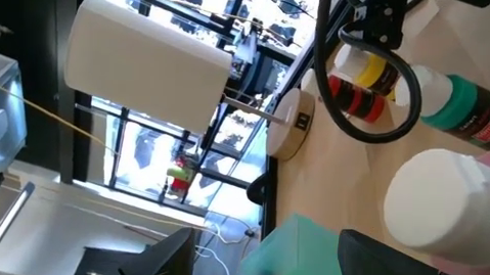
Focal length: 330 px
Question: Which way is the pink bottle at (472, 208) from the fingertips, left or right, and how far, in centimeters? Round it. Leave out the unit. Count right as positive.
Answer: +4

